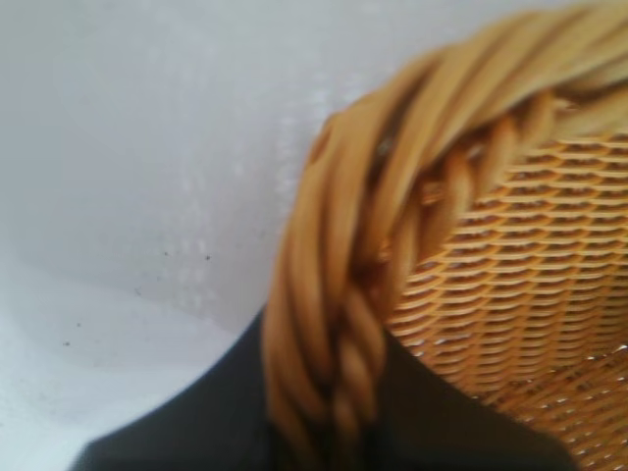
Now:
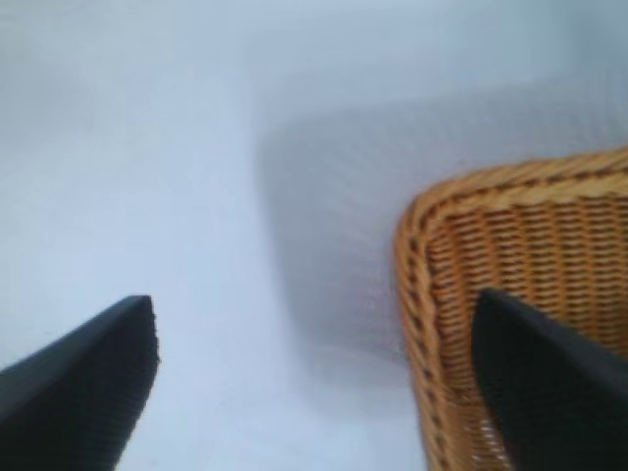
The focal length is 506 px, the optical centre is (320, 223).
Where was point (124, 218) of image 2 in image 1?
out of view
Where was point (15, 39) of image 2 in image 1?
out of view
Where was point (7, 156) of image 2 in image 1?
out of view
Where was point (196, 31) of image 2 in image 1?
out of view
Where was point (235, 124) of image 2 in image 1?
out of view
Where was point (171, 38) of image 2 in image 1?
out of view
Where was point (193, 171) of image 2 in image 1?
out of view
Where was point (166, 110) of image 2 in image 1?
out of view
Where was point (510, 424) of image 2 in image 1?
on the gripper
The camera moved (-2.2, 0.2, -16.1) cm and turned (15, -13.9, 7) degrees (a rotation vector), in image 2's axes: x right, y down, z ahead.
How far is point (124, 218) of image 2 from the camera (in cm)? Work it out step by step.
Match in image 1: out of view, so can't triangulate
Estimated depth ≈ 28.7 cm
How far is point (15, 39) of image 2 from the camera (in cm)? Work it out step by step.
Match in image 1: out of view, so can't triangulate
Estimated depth ≈ 26.7 cm
